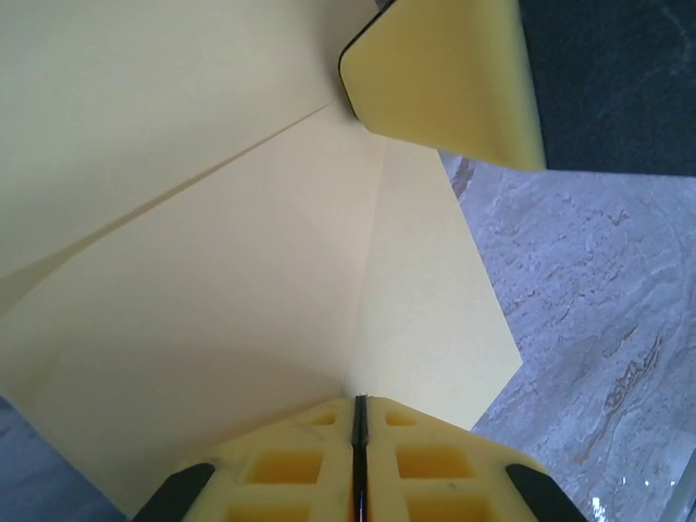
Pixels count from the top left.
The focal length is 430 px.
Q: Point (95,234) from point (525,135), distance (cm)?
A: 6.7 centimetres.
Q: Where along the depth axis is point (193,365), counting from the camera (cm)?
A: 7.5 centimetres.
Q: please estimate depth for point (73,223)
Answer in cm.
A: 6.4 centimetres.
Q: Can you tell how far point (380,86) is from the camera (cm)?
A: 7.7 centimetres.
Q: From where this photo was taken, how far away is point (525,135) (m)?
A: 0.061 metres.
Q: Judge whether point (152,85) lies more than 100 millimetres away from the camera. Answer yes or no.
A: No.
